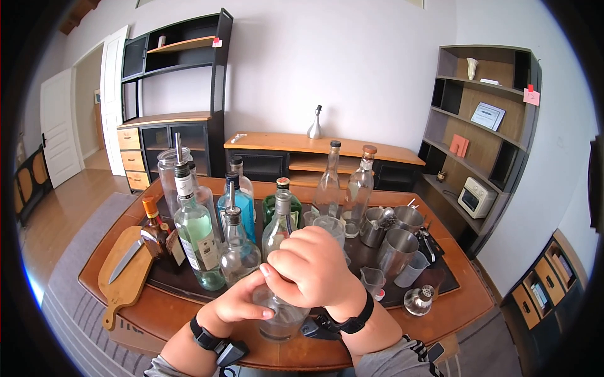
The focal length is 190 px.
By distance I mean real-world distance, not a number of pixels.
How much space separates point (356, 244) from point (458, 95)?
202.7 cm

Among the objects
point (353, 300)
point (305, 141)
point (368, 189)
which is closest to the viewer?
point (353, 300)

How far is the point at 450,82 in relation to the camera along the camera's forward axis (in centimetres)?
134.6

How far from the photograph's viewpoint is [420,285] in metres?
0.432

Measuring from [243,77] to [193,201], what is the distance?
62.89 inches

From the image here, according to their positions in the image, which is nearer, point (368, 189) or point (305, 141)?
point (368, 189)

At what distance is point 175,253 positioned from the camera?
366mm

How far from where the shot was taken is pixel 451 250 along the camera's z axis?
1.863 ft

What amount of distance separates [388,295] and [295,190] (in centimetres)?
53.7

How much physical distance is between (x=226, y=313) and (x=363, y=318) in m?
0.196

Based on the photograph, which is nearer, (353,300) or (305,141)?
(353,300)

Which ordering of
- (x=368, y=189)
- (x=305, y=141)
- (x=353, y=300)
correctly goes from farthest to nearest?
(x=305, y=141), (x=368, y=189), (x=353, y=300)

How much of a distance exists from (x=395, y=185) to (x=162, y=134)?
2.352 m

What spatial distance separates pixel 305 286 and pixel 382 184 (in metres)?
1.698

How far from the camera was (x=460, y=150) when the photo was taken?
4.795ft

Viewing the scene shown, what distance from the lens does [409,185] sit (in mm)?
1767

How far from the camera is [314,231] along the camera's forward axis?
0.221m

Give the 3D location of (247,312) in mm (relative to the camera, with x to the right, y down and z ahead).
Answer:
(-82, 171, 206)

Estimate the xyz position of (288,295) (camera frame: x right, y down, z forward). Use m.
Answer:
(-0.023, 0.119, 0.180)

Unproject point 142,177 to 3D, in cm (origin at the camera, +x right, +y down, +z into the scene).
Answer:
(-166.8, -5.8, 139.8)

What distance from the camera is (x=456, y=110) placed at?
153.3cm

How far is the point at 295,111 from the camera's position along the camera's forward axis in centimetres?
166.1
